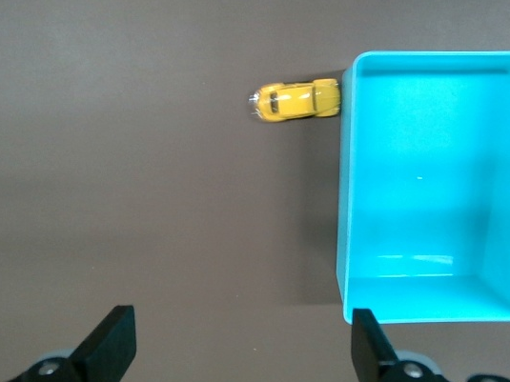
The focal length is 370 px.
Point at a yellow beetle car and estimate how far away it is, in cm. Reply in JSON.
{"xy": [278, 102], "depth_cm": 46.2}
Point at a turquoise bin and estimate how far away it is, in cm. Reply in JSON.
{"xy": [454, 137], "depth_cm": 50.4}
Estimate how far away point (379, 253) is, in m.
0.542
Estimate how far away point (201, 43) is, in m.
0.474
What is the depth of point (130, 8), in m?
0.462
